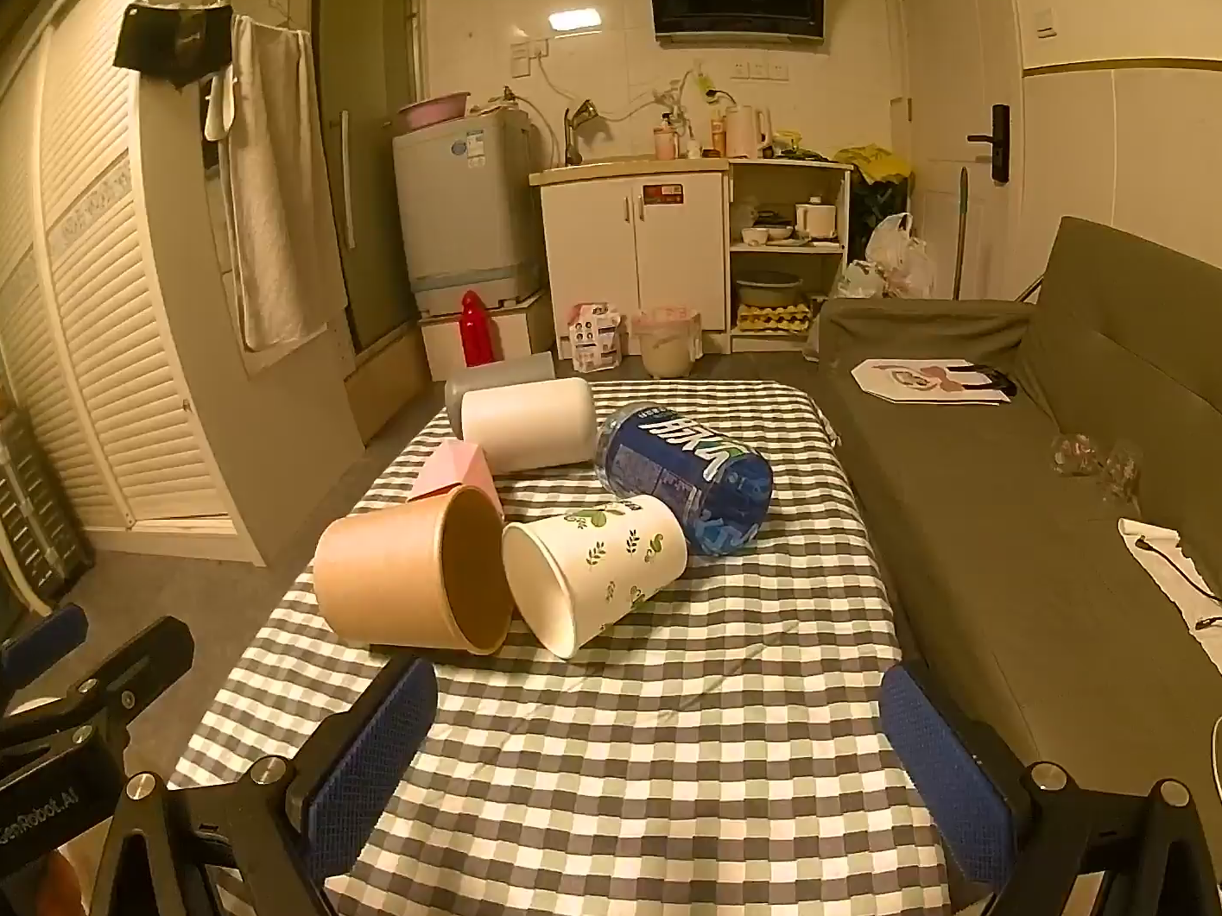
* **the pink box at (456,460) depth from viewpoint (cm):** 33.0
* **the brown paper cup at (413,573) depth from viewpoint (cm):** 21.9
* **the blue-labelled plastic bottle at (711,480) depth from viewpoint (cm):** 28.4
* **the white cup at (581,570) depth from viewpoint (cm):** 23.8
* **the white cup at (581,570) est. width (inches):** 2.2
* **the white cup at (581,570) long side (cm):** 9.6
